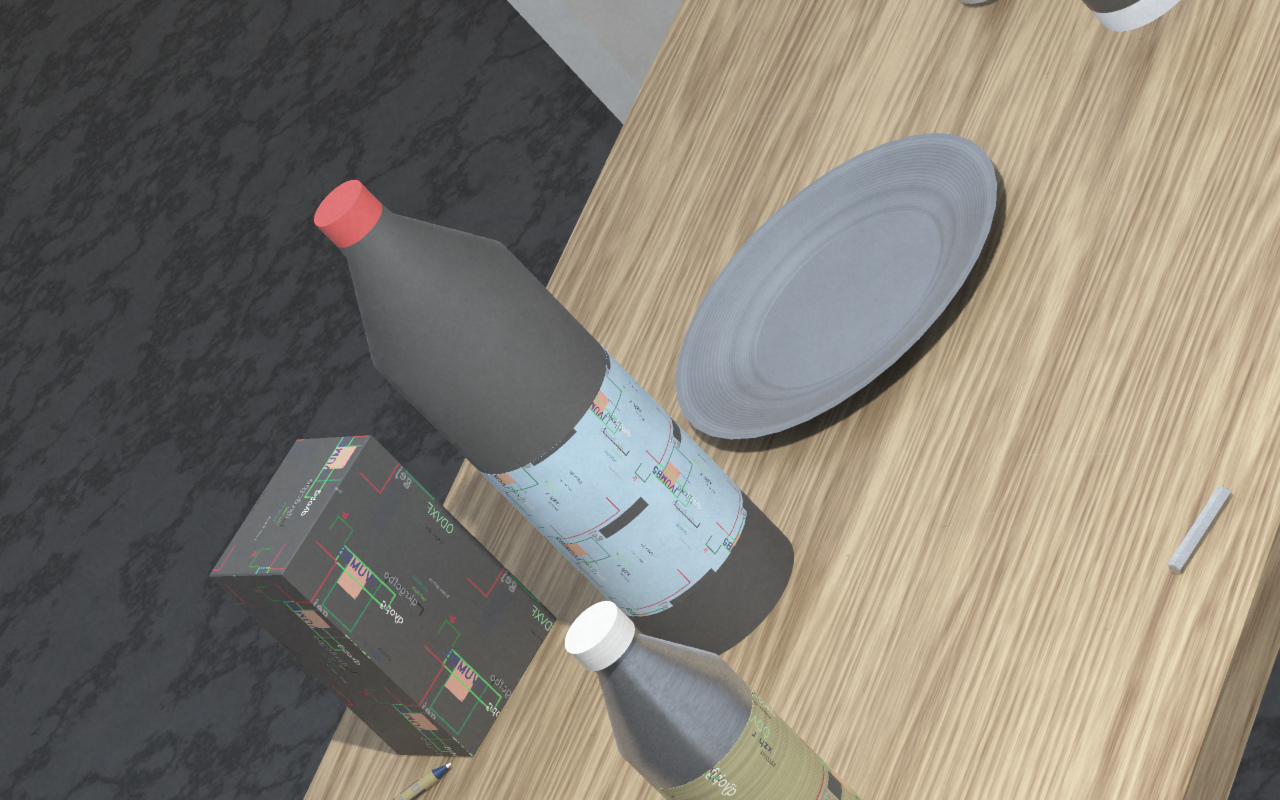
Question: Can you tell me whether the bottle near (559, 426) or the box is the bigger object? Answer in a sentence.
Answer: The bottle is the bigger object.

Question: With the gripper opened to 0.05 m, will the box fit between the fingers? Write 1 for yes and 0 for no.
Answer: 0

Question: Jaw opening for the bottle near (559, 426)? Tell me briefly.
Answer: 0.09 m

